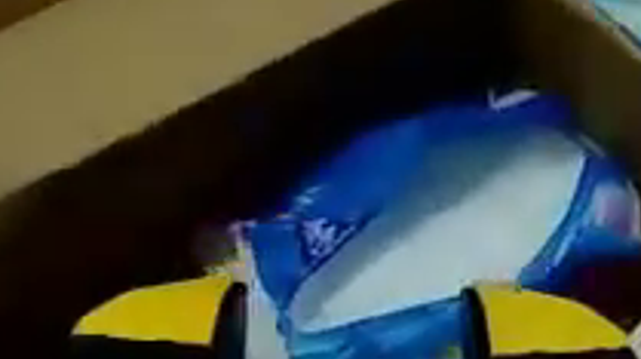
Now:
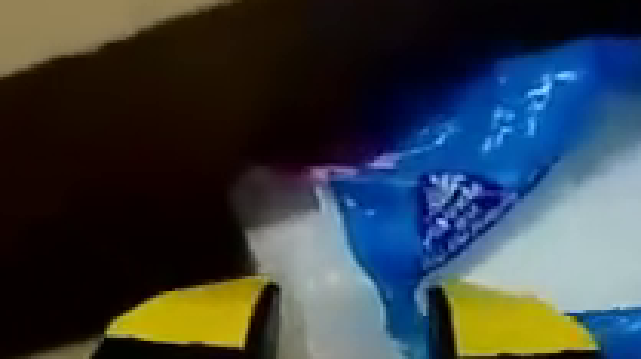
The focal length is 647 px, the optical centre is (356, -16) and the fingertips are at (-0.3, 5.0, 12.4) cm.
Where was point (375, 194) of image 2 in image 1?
[271, 237]
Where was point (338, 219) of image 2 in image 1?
[251, 256]
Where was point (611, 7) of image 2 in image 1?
[455, 76]
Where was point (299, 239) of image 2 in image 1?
[234, 270]
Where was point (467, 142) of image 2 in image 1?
[337, 194]
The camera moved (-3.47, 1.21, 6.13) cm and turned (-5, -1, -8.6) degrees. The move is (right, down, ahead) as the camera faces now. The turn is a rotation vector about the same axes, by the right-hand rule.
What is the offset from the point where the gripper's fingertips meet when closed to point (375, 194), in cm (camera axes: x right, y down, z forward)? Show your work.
Match in image 1: (271, 237)
Lens distortion: too large to triangulate
Depth ~ 13.1 cm
Right of the camera = (x - centre x) * depth / focal length = (375 - 356) * 13.1 / 647 = 0.4 cm
Down from the camera = (y - centre y) * depth / focal length = (194 - (-16)) * 13.1 / 647 = 4.3 cm
Offset = (right, down, depth) - fingertips = (0.4, 4.3, 13.1) - (-0.3, 5.0, 12.4) = (0.7, -0.7, 0.7) cm
Between the fingers? maybe
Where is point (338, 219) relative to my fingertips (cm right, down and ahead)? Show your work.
Match in image 1: (251, 256)
Lens distortion: too large to triangulate
Depth ~ 13.1 cm
Right of the camera ~ -0.4 cm
Down from the camera ~ 5.0 cm
Offset = (right, down, depth) - fingertips = (-0.4, 5.0, 13.1) - (-0.3, 5.0, 12.4) = (-0.1, 0.0, 0.7) cm
Between the fingers? maybe
